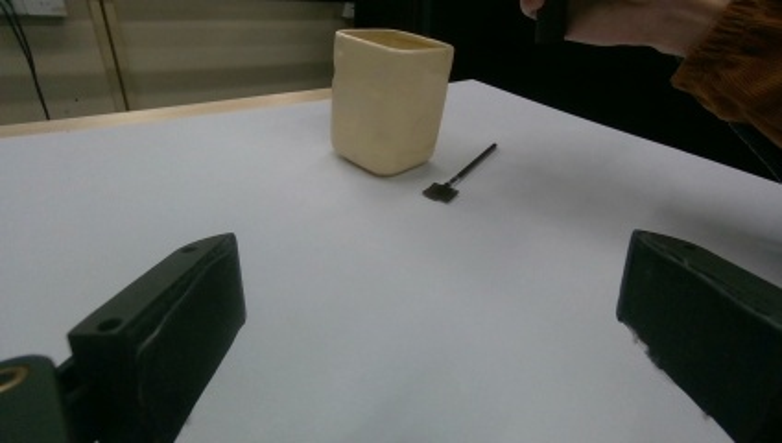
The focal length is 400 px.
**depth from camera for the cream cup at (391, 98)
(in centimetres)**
About 31.8 cm.

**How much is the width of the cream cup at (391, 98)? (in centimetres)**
About 9.8 cm.

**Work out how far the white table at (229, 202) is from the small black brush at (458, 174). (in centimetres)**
About 20.4 cm.

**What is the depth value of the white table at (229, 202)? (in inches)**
About 11.8 in.

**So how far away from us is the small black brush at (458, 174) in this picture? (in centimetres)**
About 38.1 cm.

